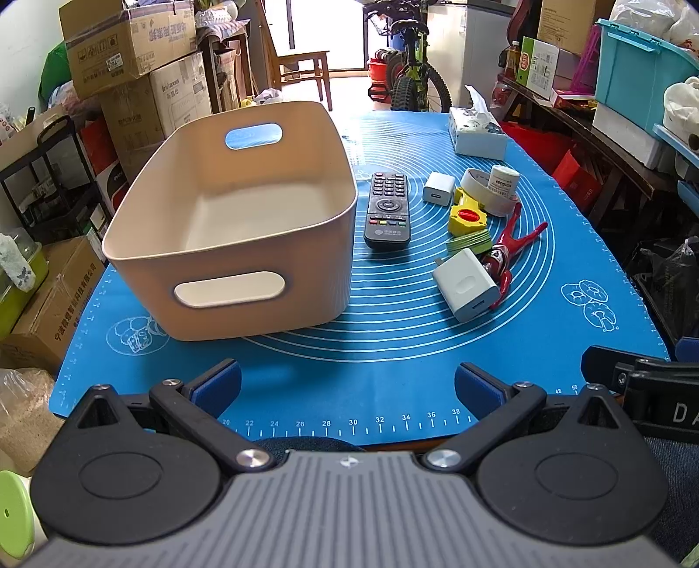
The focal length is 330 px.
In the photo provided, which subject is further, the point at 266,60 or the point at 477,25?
the point at 266,60

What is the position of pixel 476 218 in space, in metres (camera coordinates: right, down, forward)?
(0.146, -0.078, 0.349)

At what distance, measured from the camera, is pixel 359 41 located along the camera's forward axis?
2559 millimetres

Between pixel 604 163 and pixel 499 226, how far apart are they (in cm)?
89.0

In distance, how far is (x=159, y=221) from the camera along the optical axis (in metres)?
0.304

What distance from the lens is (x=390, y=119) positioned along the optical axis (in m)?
0.634

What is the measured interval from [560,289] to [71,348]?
552 millimetres

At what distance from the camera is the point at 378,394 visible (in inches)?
9.49

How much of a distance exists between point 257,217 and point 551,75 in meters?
1.104

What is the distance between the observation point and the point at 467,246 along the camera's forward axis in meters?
0.300

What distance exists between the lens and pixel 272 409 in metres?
0.234

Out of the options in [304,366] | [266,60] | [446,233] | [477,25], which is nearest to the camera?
[304,366]

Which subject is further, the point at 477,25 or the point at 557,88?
the point at 477,25

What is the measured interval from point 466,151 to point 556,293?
0.316 m

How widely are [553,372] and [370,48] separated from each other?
11.104ft

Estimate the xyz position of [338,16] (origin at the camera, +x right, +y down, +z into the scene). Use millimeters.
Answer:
(-105, -2587, 2333)

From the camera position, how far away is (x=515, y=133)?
1.016m

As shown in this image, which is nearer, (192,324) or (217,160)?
(192,324)

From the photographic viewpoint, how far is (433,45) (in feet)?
5.087

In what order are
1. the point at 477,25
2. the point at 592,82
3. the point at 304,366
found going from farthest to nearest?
the point at 477,25, the point at 592,82, the point at 304,366

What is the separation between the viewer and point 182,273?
19.3cm

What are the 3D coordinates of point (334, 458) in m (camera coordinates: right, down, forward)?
(-0.003, 0.034, 0.059)

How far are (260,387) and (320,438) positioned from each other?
65 mm
